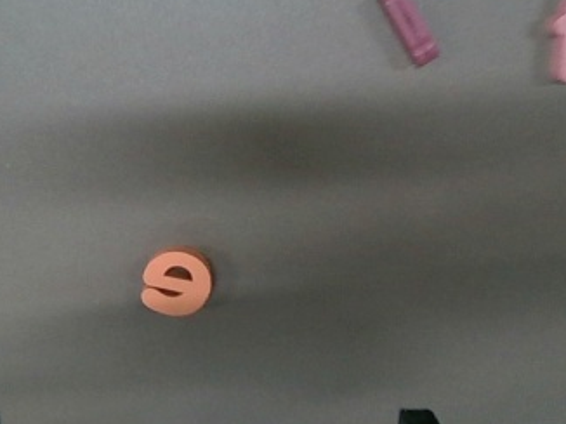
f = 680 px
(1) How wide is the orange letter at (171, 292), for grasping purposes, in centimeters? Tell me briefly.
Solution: Roughly 2.5 cm.
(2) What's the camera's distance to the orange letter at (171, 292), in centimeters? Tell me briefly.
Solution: Roughly 25.3 cm.
